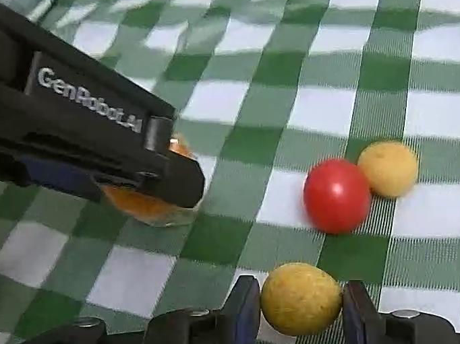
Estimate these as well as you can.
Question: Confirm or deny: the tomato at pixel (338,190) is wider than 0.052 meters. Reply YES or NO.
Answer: NO

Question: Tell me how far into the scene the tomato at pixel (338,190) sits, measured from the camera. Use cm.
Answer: 20.7 centimeters

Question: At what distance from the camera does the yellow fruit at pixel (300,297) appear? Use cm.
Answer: 13.3 centimeters

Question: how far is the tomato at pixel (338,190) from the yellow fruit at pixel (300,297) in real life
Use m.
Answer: 0.080 meters

